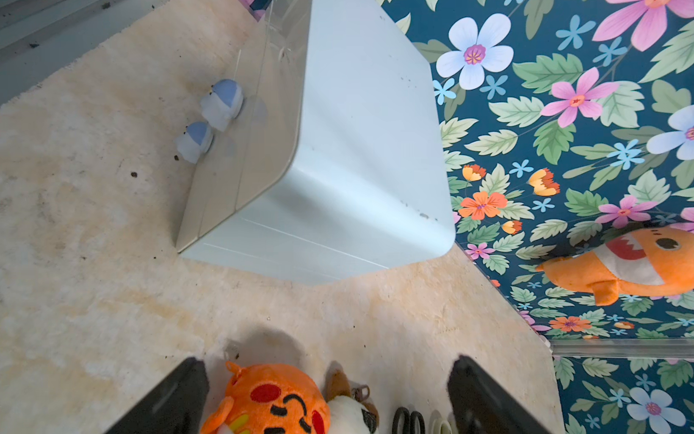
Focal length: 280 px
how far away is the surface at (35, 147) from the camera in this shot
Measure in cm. around 17.7 centimetres
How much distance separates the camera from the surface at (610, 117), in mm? around 398 millimetres
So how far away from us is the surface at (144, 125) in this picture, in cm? around 23.0 centimetres
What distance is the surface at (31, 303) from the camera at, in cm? around 15.8 centimetres
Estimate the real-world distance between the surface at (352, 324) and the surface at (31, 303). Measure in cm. around 26.8 centimetres
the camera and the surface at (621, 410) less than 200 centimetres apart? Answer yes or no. yes
